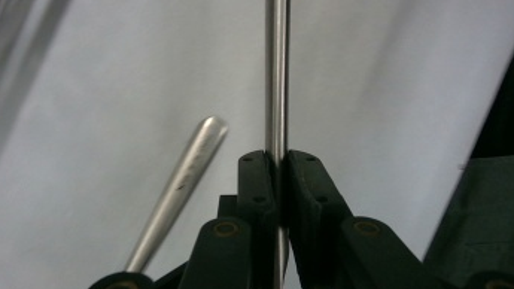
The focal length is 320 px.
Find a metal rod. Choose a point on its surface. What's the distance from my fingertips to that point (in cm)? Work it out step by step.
Where the fingertips would meet: at (277, 176), depth ≈ 11.4 cm
Metal rod: at (209, 134), depth ≈ 15.5 cm
Forward = object depth - fingertip depth = 15.5 - 11.4 = 4.1 cm
Right of the fingertips ≈ -2.9 cm
Down from the fingertips ≈ -1.7 cm
Total distance = sqrt(forward^2 + right^2 + down^2) = sqrt(4.1^2 + (-2.9)^2 + (-1.7)^2) = 5.3 cm
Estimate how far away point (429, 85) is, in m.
0.17
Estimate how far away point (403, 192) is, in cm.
17.4
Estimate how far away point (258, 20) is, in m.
0.16
